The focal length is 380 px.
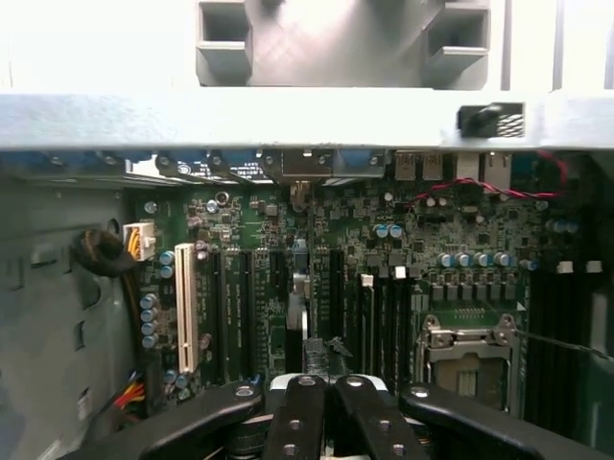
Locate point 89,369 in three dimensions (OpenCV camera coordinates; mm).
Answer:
(-122, 76, 211)

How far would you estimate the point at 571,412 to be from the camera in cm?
27.4

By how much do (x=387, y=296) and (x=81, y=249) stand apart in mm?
189

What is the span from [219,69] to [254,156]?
0.476ft

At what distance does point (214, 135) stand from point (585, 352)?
1.002 feet

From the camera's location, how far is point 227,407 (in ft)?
0.300

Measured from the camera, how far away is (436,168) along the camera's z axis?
0.243 meters

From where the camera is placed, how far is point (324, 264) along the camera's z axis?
10.27 inches

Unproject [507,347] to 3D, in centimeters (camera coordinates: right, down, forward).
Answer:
(14.3, 8.1, 26.7)

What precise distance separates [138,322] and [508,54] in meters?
0.327

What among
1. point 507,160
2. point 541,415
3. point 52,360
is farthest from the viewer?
point 541,415

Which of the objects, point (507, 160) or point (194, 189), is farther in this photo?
point (194, 189)

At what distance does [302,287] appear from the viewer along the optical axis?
202mm

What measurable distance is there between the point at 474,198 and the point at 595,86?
13.1 cm

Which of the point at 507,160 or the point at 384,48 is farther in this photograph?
the point at 384,48

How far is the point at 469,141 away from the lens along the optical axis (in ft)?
0.359

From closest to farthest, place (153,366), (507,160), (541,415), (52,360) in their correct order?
(52,360), (507,160), (153,366), (541,415)

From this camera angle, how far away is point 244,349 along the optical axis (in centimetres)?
26.3

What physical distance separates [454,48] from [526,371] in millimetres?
229

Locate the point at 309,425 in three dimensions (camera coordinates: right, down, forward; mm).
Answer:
(1, 42, 84)

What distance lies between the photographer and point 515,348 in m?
0.269

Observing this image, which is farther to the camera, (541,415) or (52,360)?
(541,415)

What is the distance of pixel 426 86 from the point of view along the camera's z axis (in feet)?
0.893
